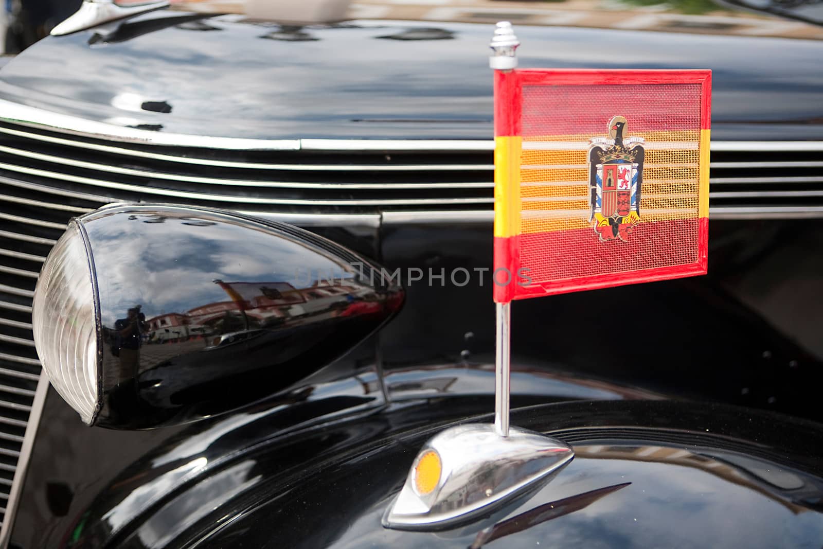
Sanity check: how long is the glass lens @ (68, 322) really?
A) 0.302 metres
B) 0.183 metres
B) 0.183 metres
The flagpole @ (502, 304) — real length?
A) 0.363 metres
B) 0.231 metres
A) 0.363 metres
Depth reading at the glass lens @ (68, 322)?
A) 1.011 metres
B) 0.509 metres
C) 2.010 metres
A) 1.011 metres
